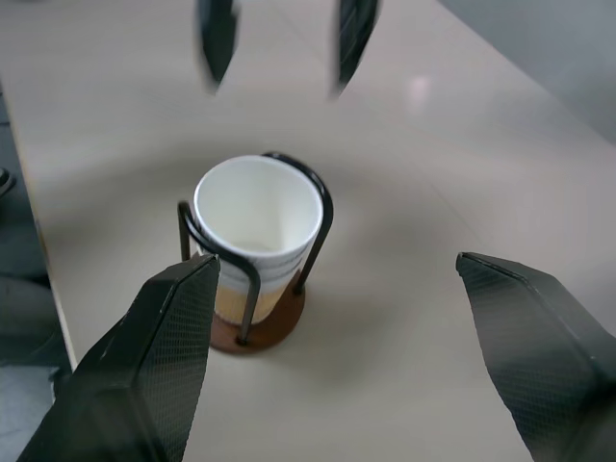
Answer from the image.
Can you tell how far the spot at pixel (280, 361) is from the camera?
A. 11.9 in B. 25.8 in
A
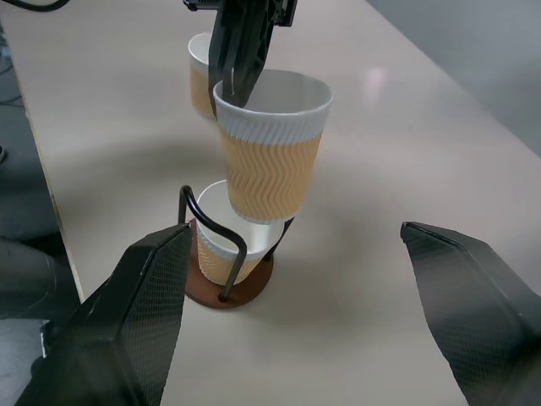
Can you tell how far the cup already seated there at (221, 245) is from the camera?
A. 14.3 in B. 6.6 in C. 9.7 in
C
